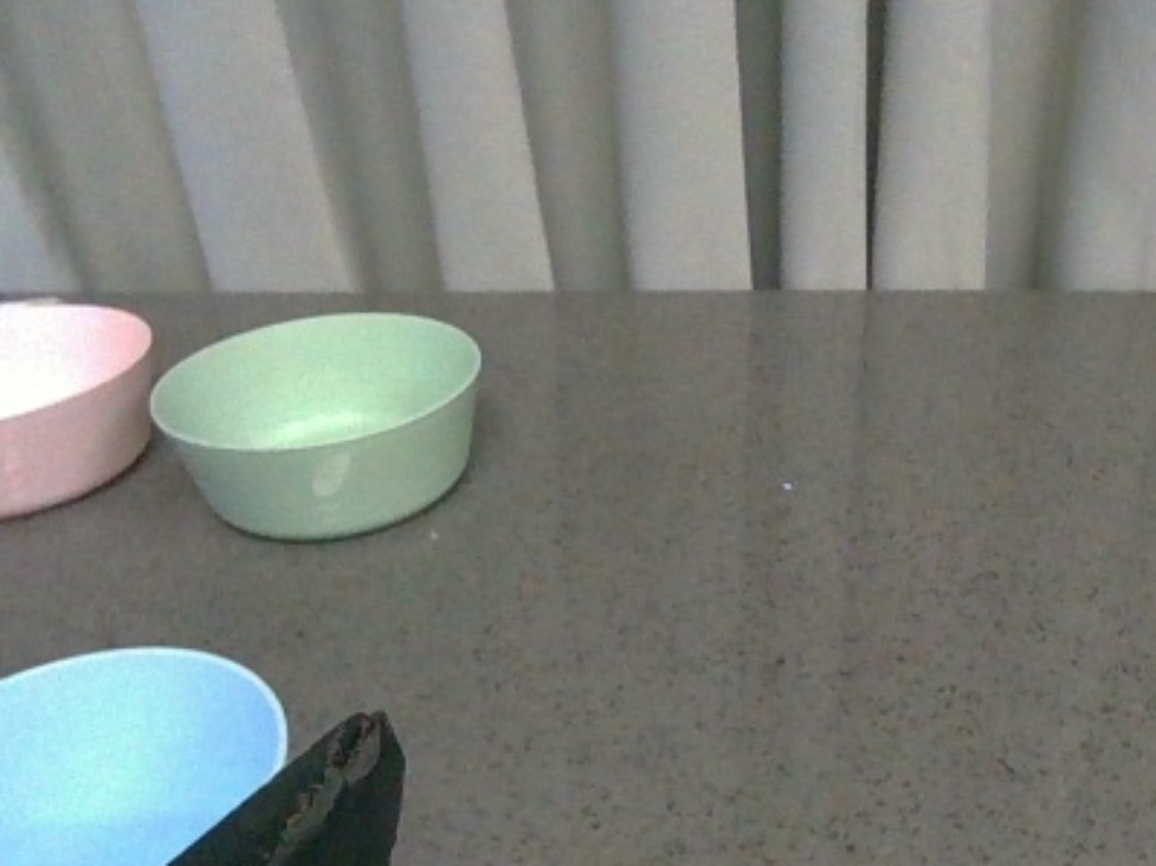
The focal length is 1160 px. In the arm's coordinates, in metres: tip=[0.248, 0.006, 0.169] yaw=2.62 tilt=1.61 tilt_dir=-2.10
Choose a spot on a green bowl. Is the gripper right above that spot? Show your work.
Green bowl: at (354, 450)
Going straight down, the gripper lands: below the picture
Offset right in the picture ≈ -0.140 m
Offset up in the picture ≈ 0.269 m
Picture right, in the arm's axes = (cos(yaw), sin(yaw)) = (cos(2.62), sin(2.62)) = (-0.867, 0.498)
Picture up, in the arm's axes = (-sin(yaw), cos(yaw)) = (-0.498, -0.867)
Move = offset right × picture right + offset up × picture up = -0.140 × (-0.867, 0.498) + 0.269 × (-0.498, -0.867) = (-0.013, -0.303) m
Goal = tip + move = (0.248, 0.006) + (-0.013, -0.303) = (0.235, -0.297) m
Length of the move = √((-0.013)² + (-0.303)²) = 0.303 m
Lined up (within 0.02 m)? 0.303 ≥ 0.02, so no
